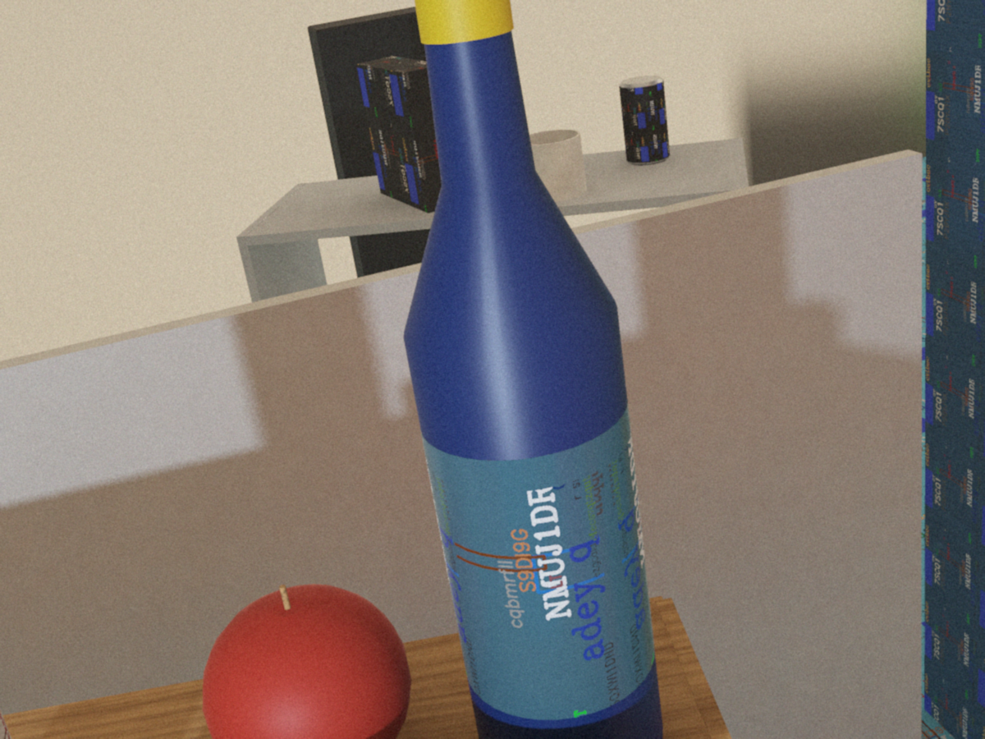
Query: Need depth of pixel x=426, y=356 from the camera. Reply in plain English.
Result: I'd say 0.390 m.
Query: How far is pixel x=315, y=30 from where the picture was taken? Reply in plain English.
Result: I'd say 2.498 m.
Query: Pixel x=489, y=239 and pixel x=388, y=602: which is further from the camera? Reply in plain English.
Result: I think pixel x=388, y=602.
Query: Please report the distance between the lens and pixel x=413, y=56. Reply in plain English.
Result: Estimated at 2.567 m.
